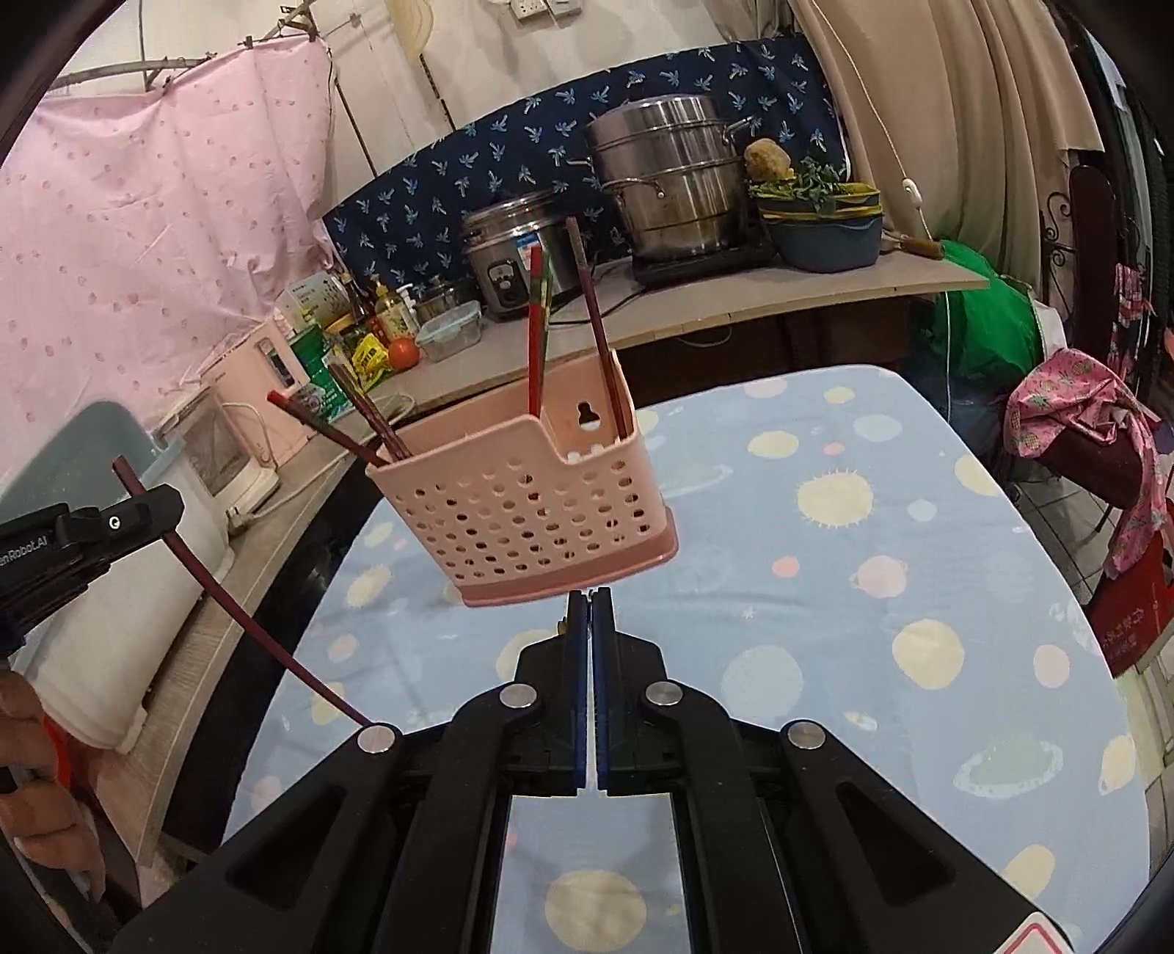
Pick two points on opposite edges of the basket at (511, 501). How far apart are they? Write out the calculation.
True size: about 16.0 cm
Edge pixels: (483, 394), (557, 594)
Apparent size = sqrt((557 - 483)^2 + (594 - 394)^2) = 213 px
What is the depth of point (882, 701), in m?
0.190
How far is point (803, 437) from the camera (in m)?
0.383
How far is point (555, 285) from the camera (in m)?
0.897
